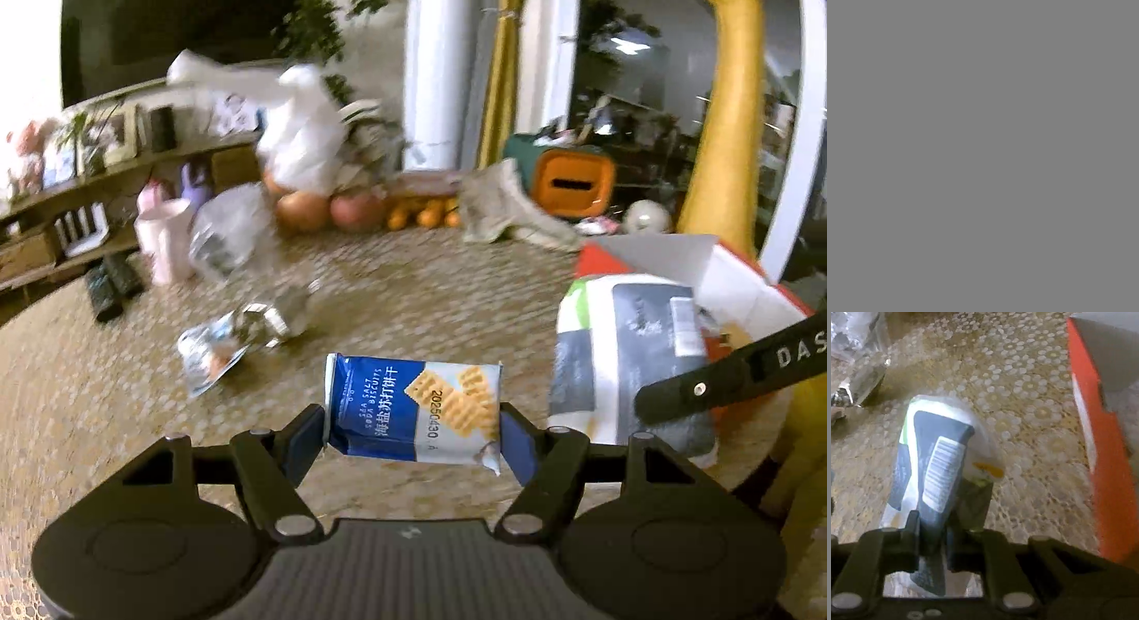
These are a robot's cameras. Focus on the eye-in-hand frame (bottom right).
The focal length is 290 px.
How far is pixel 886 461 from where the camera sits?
34.2 centimetres

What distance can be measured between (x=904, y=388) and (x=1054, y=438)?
0.235m

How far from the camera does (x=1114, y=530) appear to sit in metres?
0.185

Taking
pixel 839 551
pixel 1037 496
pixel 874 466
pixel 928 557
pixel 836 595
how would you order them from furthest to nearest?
pixel 874 466 → pixel 1037 496 → pixel 928 557 → pixel 839 551 → pixel 836 595

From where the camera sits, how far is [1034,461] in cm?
29.6

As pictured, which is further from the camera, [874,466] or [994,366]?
[994,366]

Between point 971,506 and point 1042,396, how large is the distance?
0.802ft

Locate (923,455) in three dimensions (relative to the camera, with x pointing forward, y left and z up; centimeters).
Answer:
(12.1, 2.6, 0.4)

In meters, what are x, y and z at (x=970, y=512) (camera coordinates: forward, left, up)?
(0.127, 0.006, -0.020)

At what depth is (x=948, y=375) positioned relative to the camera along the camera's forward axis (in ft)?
1.312

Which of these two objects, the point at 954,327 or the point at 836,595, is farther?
the point at 954,327

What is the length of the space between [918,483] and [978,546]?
0.043 m

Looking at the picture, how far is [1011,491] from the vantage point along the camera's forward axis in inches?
11.17

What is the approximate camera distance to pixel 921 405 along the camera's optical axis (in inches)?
5.20

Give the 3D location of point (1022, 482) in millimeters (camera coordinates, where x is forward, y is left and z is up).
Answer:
(286, -37, -16)

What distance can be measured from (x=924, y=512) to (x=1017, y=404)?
252 millimetres

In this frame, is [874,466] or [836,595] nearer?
[836,595]

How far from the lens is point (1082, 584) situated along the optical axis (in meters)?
0.064

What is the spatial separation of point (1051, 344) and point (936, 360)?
0.177 m

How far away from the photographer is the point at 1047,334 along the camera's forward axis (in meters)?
0.397

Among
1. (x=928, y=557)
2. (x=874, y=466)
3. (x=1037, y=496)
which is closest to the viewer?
(x=928, y=557)

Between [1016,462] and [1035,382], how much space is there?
0.117m

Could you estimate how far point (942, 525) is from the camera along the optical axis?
0.360 ft
